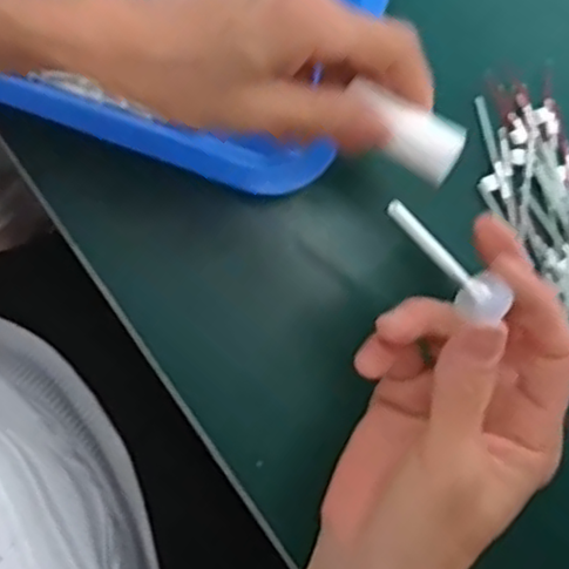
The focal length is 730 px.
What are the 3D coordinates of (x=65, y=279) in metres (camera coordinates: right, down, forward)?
(-0.153, -0.006, 0.506)

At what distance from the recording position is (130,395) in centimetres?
51.9

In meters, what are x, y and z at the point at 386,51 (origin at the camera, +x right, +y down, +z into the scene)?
(0.039, -0.090, 0.273)

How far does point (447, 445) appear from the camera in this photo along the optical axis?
0.284 metres

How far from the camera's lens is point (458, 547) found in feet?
0.970

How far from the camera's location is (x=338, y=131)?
285mm

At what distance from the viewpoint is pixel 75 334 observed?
0.508m

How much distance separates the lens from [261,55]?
262mm

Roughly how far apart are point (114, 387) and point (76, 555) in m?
0.183

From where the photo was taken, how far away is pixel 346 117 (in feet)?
0.934

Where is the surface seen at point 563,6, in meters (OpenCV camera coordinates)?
(0.180, -0.182, 0.464)

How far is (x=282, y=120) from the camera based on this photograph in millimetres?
279

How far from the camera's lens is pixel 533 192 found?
15.94 inches
